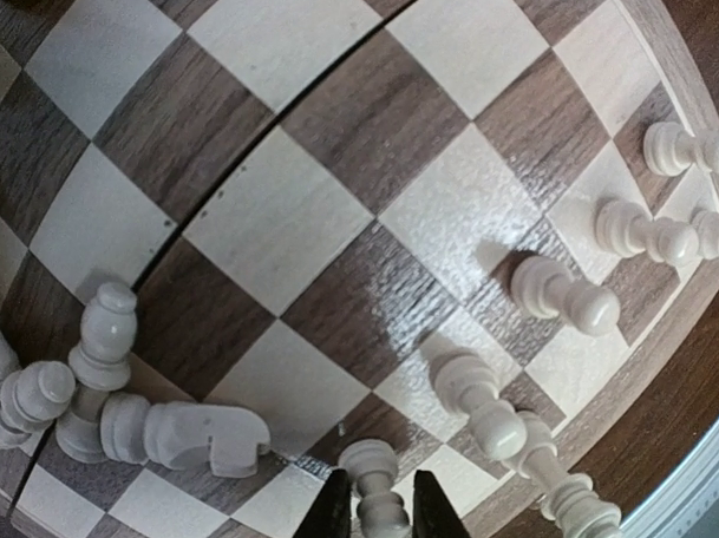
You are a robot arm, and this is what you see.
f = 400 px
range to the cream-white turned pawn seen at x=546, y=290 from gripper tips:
6.3 centimeters
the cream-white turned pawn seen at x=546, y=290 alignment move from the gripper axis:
3.6 centimeters to the right and 5.0 centimeters up
